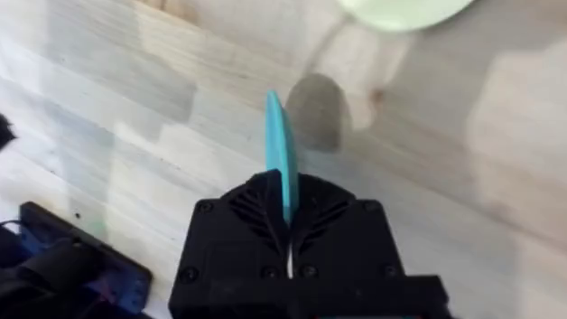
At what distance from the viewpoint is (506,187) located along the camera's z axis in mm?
247

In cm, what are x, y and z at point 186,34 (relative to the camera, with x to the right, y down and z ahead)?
(-8.4, -10.8, 28.5)

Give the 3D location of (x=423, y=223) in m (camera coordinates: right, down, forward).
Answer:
(0.118, 0.054, 0.277)

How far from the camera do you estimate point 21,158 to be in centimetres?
41.3

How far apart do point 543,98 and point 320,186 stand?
0.173m

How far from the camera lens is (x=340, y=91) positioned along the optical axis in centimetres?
26.1

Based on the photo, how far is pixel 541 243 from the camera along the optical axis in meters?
0.253

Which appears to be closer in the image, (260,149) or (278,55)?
(278,55)

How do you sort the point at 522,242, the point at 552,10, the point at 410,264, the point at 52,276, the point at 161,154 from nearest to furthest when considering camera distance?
the point at 552,10
the point at 522,242
the point at 410,264
the point at 161,154
the point at 52,276

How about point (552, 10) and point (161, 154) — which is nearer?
point (552, 10)

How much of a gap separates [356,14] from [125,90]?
0.232 meters

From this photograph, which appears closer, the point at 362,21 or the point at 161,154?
the point at 362,21

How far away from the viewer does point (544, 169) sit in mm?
234

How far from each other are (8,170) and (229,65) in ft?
1.163

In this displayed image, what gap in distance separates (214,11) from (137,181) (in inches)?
7.92

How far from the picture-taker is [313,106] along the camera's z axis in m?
0.272

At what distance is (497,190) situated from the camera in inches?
9.82

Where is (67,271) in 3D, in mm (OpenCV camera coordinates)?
(-247, 128, 380)

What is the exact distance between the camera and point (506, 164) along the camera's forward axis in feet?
0.792

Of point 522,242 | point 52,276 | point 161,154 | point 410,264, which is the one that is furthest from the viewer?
point 52,276

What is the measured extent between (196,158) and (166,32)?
0.390 ft

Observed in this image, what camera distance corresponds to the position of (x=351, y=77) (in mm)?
254

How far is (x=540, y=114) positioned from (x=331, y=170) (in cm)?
15.3
